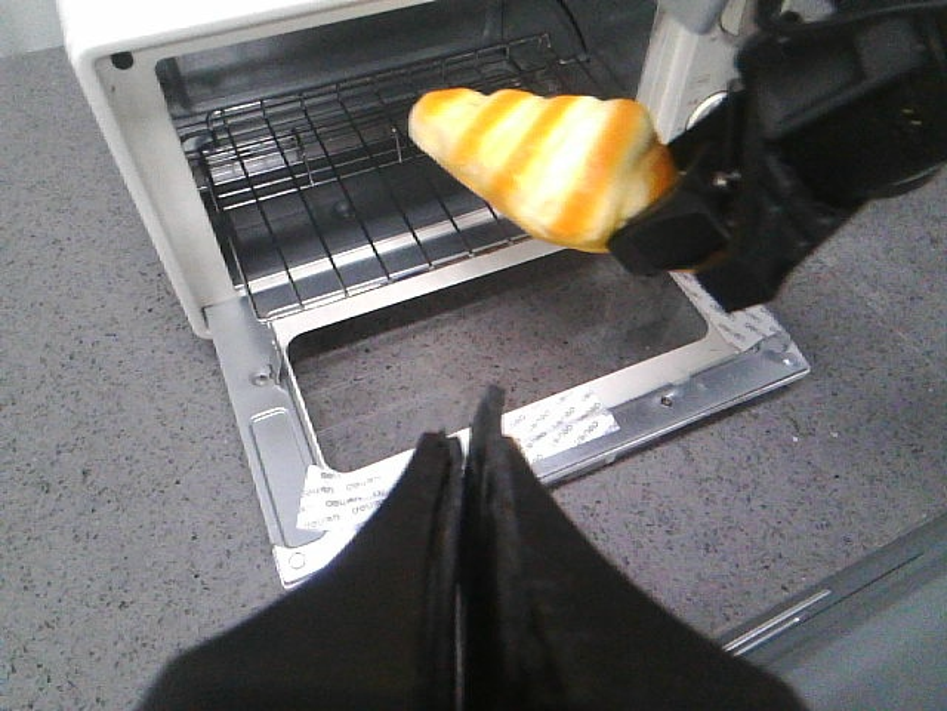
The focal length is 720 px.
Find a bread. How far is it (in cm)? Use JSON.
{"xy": [570, 166], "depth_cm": 30.0}
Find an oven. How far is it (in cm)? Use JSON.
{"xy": [363, 295], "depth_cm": 40.5}
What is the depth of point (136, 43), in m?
0.268
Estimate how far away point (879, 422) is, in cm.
40.4
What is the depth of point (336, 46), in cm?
51.5
